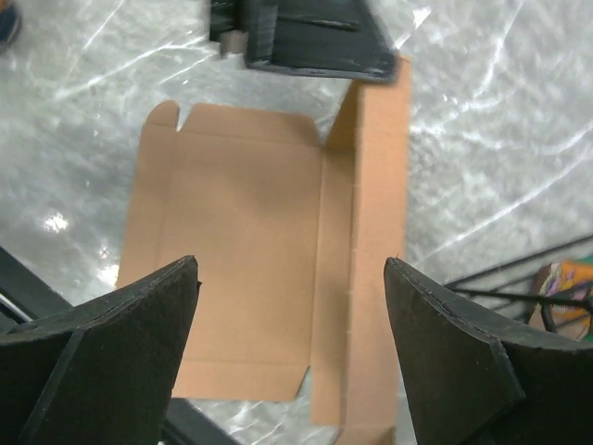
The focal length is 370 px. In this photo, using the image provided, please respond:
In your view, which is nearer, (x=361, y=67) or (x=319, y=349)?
(x=361, y=67)

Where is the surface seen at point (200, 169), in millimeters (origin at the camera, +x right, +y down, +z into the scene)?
(-89, -45, 317)

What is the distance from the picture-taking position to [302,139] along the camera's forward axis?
33.4cm

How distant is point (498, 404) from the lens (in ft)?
0.203

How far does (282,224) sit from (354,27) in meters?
0.178

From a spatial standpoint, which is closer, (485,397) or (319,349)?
(485,397)

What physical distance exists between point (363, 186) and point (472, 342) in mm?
121

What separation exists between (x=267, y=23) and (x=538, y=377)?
15.5 centimetres

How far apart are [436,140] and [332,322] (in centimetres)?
19.8

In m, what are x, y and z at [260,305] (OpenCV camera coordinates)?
(-0.036, 0.071, 0.307)

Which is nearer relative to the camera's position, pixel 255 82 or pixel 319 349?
pixel 319 349

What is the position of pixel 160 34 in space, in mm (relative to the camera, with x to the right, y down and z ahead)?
(-131, -171, 333)

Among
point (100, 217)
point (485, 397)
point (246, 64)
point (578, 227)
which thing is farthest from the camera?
point (578, 227)

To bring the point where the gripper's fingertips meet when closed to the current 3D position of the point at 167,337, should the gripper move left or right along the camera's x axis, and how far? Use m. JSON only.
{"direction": "left", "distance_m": 0.038}

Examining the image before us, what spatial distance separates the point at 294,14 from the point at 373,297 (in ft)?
0.450

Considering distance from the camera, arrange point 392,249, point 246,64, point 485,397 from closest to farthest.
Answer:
point 485,397
point 246,64
point 392,249

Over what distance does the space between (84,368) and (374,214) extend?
141 mm

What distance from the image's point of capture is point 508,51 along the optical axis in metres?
0.376

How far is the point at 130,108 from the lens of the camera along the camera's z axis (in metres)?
0.319

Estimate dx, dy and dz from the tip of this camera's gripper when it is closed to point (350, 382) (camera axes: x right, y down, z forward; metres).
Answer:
(0.027, 0.055, 0.017)

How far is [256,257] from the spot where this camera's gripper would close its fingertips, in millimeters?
168

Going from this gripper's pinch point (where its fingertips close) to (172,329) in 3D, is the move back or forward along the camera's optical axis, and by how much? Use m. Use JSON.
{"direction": "back", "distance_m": 0.030}

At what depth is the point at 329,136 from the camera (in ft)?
1.051

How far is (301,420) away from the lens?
0.976 ft

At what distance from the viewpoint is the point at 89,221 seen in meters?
0.301

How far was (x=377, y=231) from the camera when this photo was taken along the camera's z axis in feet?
0.599

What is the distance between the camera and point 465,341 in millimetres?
75
